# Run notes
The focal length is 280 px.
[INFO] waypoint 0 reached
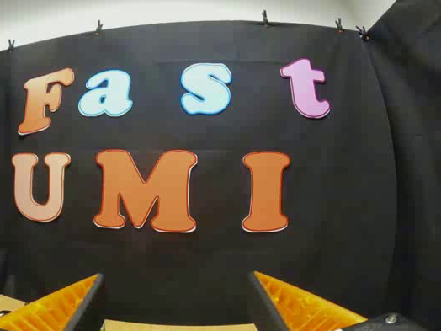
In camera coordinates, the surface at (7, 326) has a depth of 64 millimeters.
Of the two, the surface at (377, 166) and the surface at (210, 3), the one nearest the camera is the surface at (377, 166).
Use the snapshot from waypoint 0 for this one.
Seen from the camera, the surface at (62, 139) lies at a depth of 994 millimeters.
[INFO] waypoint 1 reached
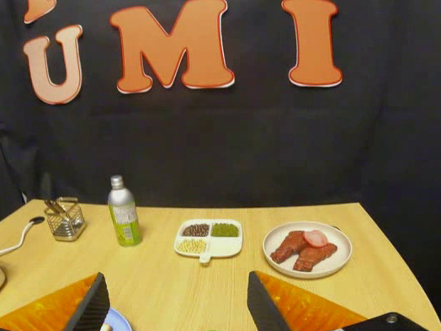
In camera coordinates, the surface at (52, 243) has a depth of 618 millimeters.
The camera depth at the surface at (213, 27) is 703 millimeters.
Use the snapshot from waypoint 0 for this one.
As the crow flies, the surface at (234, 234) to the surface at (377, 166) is 644 millimeters.
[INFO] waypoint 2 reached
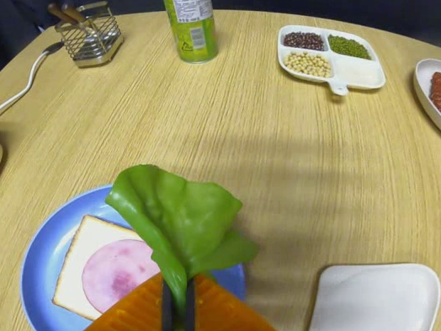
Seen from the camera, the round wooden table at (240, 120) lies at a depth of 327 millimeters.
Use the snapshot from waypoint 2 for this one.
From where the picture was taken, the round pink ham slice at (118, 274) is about 200 millimeters away.
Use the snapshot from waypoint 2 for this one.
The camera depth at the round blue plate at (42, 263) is 216 millimeters.
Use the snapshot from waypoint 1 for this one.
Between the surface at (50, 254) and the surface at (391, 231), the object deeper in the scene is the surface at (391, 231).
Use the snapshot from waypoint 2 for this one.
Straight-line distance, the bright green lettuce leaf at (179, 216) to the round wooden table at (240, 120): 205 millimeters.
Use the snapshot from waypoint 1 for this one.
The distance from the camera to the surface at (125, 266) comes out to 553 millimeters.
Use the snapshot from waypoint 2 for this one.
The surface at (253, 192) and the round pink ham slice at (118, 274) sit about 155 millimeters from each other.
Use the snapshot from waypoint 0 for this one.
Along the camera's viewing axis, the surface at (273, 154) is 979 millimeters out.
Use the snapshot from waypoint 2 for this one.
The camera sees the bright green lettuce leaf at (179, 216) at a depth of 152 millimeters.
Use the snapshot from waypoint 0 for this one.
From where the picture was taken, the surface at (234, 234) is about 905 millimeters away.
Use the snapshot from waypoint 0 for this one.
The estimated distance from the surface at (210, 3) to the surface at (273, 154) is 1634 millimeters.
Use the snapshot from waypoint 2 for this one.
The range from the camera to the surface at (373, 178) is 266 millimeters.
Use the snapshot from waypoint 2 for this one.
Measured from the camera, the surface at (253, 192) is 273 millimeters away.
